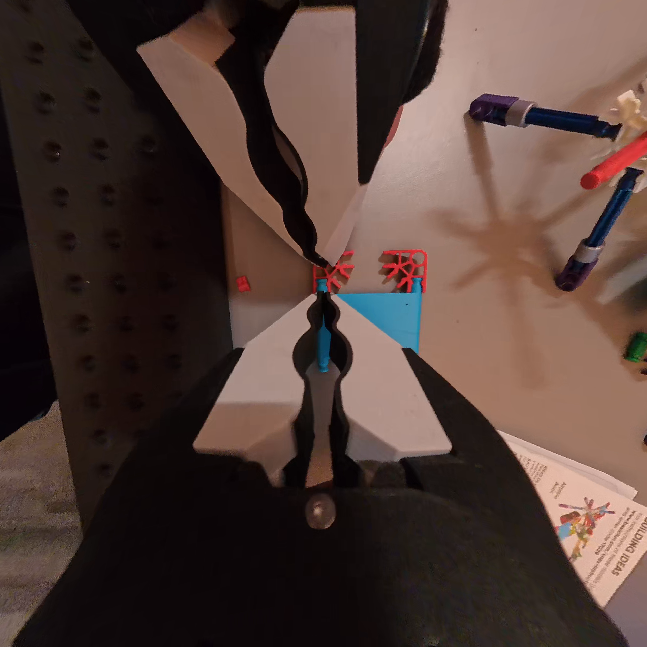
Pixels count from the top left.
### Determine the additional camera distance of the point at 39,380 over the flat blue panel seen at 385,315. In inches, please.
1.8 inches

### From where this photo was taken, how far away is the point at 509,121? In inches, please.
5.1 inches

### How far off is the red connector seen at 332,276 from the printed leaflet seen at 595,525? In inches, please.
8.3 inches

